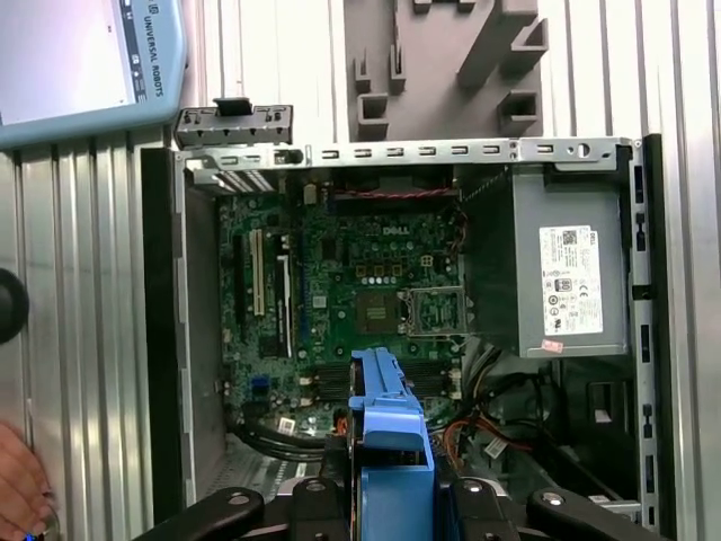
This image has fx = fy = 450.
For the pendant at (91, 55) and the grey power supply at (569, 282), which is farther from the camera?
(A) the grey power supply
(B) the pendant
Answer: B
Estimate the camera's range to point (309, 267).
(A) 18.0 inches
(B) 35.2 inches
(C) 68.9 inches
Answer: A
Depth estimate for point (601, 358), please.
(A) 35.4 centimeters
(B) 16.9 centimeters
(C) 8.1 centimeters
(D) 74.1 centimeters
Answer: A
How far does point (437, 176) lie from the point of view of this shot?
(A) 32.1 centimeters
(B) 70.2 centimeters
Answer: A
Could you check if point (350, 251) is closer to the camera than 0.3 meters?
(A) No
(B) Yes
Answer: A
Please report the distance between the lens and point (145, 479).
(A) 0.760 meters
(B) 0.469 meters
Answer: B
